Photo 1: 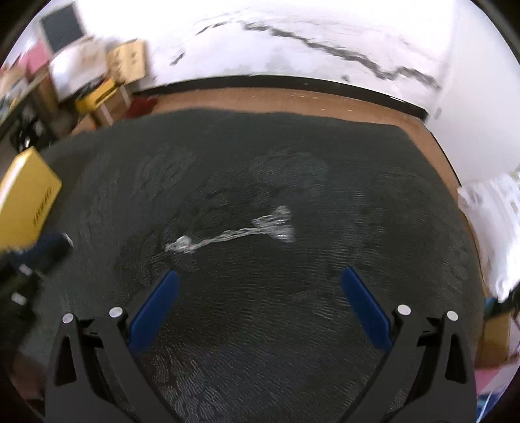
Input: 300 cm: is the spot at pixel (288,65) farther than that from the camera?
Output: No
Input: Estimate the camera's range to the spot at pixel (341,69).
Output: Roughly 103.3 cm.
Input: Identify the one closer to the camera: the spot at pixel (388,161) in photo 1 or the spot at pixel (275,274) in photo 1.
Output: Looks like the spot at pixel (275,274) in photo 1.
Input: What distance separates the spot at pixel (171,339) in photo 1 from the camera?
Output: 13.5 cm or so.
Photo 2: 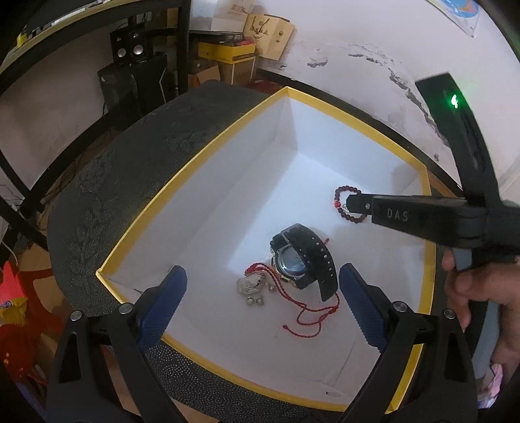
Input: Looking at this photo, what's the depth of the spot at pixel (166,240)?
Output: Around 16.7 cm.
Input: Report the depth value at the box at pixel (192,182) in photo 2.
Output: Looks like 16.4 cm.
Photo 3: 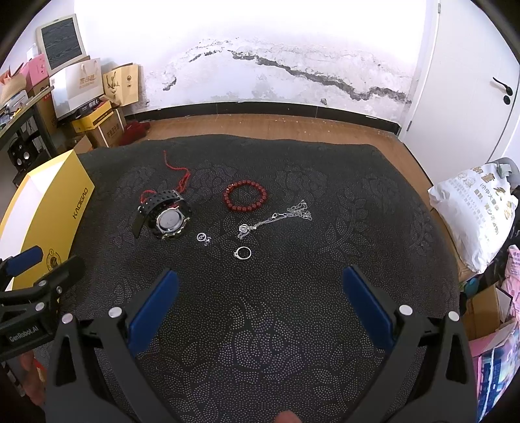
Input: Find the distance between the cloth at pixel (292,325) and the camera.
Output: About 19.8 cm.
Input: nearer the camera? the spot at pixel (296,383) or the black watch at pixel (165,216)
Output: The spot at pixel (296,383), I think.
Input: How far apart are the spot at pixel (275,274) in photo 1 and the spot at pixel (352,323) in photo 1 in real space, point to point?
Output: Straight line: 8.3 cm.
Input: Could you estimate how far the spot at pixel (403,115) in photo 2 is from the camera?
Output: The spot at pixel (403,115) in photo 2 sits about 111.3 cm away.
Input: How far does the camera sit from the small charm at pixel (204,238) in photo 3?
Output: 26.6 cm from the camera.
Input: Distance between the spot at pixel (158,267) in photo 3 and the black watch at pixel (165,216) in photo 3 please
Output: About 7.2 cm apart.
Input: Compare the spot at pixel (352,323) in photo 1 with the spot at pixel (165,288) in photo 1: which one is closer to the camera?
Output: Looks like the spot at pixel (165,288) in photo 1.
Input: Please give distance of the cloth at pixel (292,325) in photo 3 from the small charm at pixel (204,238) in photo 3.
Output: Straight line: 16.1 cm.
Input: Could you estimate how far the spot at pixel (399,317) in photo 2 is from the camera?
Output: Roughly 5.7 cm.
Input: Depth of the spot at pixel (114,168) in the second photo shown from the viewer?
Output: Looks like 26.0 cm.
